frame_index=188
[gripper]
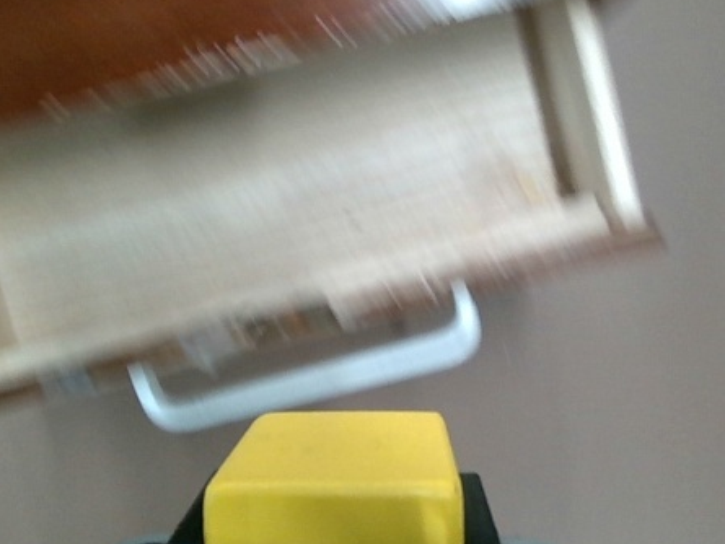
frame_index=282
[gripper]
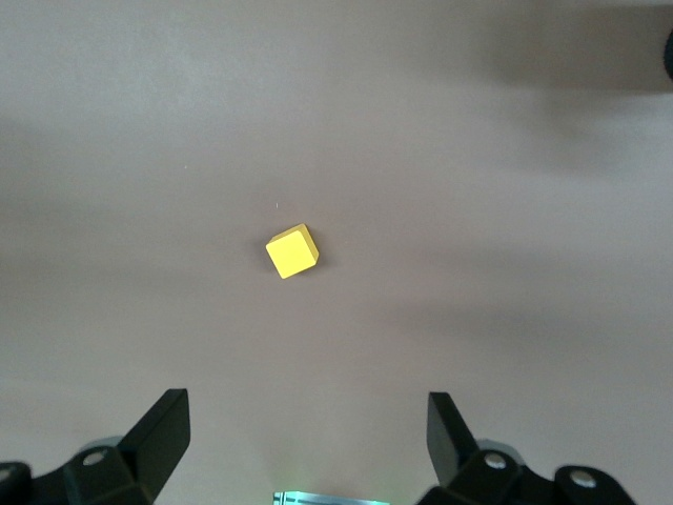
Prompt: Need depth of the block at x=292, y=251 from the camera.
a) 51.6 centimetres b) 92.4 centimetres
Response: a)

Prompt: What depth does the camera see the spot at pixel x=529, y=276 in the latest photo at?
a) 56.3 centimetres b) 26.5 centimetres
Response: a)

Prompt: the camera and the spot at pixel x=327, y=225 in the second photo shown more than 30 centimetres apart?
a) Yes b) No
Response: a)

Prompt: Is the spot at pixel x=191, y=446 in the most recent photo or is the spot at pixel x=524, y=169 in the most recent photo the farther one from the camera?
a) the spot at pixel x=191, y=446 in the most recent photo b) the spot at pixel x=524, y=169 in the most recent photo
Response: a)

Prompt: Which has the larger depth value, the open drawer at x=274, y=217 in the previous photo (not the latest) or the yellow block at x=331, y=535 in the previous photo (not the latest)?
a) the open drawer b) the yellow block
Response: a)

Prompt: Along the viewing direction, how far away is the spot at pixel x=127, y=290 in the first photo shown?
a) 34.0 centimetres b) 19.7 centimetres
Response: a)

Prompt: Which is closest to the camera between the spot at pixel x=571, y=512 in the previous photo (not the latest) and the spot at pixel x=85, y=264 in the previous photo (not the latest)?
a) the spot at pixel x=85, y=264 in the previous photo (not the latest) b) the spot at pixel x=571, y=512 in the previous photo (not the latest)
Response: a)

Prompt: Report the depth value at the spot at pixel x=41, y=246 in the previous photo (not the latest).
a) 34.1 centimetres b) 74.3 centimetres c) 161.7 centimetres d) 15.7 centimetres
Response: a)

